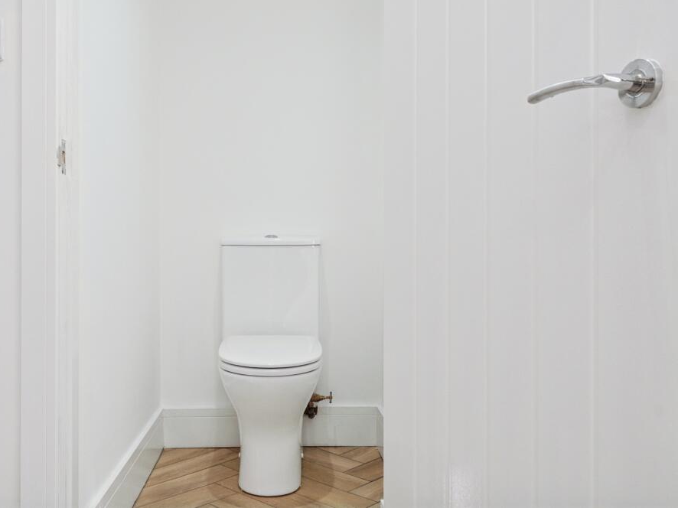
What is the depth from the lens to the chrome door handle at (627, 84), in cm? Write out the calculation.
Opposite edges: (530, 94), (659, 93)
Real span across the line of sight ≈ 14.9 cm
Span in the image = √((659 - 530)² + (94 - 93)²) = 129 px
Focal length ≈ 650 px
Depth = focal length × real span / span in the image = 650 × 14.9 / 129 = 75.1 cm
